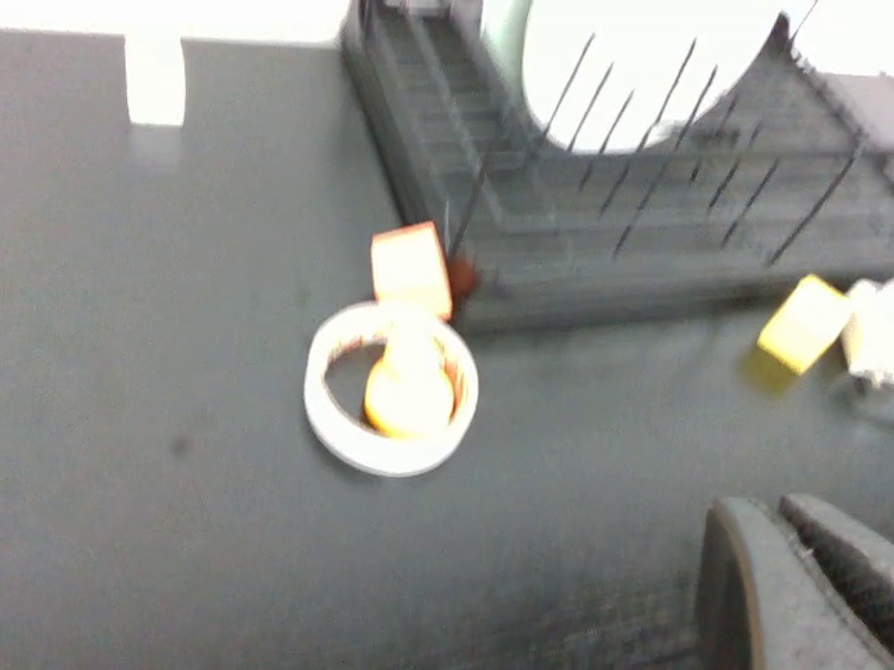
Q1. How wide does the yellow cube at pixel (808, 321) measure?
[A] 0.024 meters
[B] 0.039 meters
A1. [B]

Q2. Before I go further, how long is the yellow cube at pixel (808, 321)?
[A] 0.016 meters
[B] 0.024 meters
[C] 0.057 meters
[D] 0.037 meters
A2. [C]

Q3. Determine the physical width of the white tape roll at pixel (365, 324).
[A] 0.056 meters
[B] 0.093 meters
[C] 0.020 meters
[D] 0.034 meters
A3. [B]

